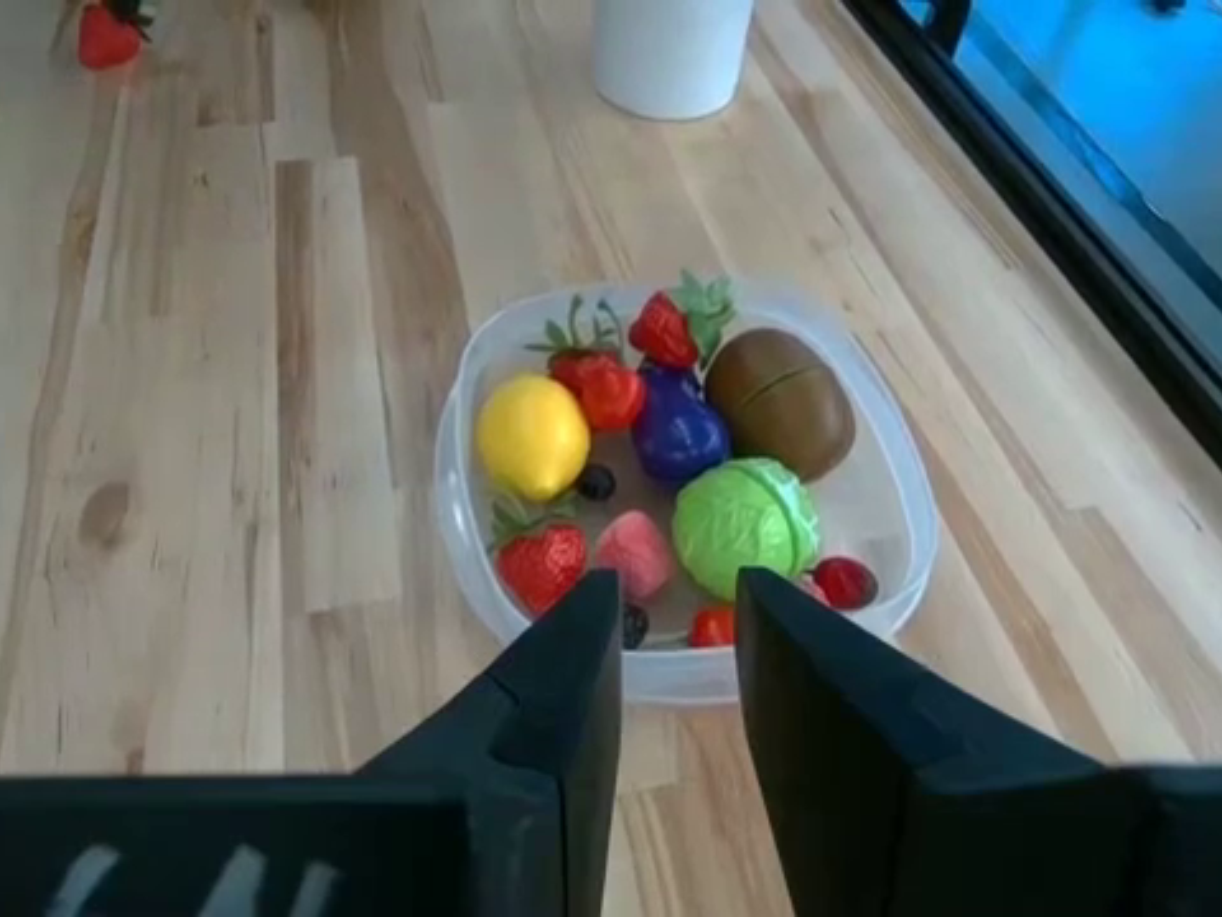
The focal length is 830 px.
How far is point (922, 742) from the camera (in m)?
0.062
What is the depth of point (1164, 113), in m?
2.464
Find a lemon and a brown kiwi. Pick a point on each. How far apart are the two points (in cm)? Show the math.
Lemon: pixel (533, 436), depth ≈ 30.5 cm
Brown kiwi: pixel (782, 396), depth ≈ 31.1 cm
Offset in the image plane ≈ 9.4 cm
Depth offset = 31.1 - 30.5 = 0.6 cm
Straight-line distance = √(offset in the image plane² + depth offset²) = √(9.4² + 0.6²) = 9.4 cm
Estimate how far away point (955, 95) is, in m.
0.527
